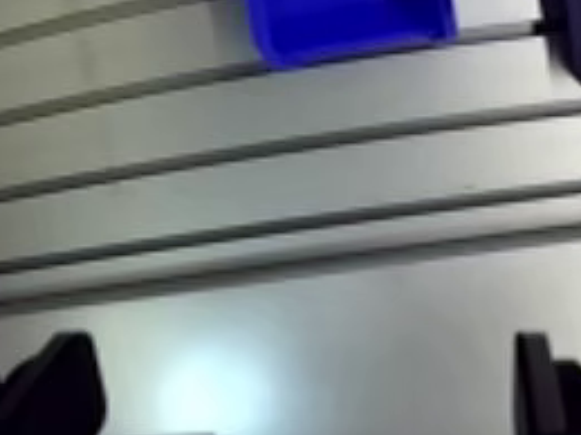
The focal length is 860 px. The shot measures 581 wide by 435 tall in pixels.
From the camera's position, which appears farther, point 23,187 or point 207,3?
point 23,187

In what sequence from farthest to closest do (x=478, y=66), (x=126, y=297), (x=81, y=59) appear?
(x=126, y=297)
(x=81, y=59)
(x=478, y=66)

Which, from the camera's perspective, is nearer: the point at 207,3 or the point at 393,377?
the point at 207,3

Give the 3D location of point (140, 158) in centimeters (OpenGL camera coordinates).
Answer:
(-9.5, 3.7, -53.5)

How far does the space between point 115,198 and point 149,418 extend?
153 mm

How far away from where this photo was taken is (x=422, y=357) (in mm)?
541

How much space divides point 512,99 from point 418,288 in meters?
0.129

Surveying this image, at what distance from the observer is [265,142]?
0.522 metres

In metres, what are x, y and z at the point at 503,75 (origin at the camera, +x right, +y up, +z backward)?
(0.123, 0.084, -0.488)

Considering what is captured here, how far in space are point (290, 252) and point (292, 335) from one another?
53mm

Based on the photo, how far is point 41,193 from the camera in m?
0.555

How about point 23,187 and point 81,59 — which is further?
point 23,187

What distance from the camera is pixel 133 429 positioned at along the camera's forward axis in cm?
58.6

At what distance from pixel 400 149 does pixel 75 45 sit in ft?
0.696

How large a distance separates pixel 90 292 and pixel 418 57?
0.866 ft

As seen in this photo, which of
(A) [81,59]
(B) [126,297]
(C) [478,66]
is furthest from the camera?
(B) [126,297]

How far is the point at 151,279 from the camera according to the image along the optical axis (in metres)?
0.562

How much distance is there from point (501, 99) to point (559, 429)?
390 millimetres

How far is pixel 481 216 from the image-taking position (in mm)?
518

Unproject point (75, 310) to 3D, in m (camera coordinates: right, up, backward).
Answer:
(-0.145, -0.060, -0.562)

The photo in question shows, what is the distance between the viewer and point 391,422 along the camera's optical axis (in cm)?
55.9

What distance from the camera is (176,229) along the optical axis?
0.548 metres

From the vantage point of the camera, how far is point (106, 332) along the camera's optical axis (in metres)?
0.564
